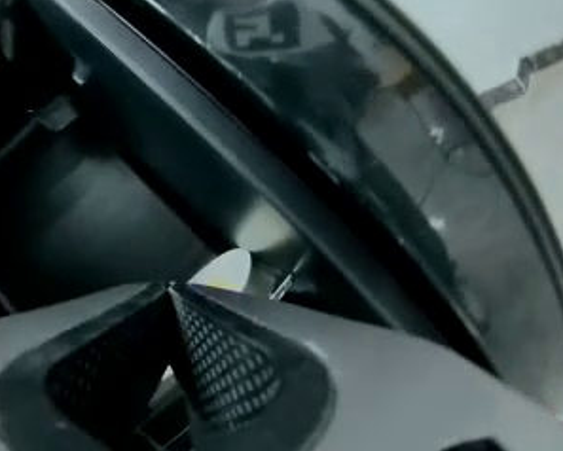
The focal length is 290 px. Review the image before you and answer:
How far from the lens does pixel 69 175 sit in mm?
322

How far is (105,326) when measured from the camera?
0.227 ft

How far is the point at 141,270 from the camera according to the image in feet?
1.19

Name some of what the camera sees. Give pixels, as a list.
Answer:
- open fridge door (311, 99)

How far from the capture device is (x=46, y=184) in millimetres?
310

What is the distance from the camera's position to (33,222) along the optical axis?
0.31 metres

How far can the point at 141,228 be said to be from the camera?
1.187 ft

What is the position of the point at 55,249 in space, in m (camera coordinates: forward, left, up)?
(0.322, 0.299, -0.051)

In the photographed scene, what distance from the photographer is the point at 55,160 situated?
1.025ft

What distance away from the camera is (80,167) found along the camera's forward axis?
0.33 m

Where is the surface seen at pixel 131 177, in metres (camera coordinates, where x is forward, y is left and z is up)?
(0.352, 0.199, 0.060)
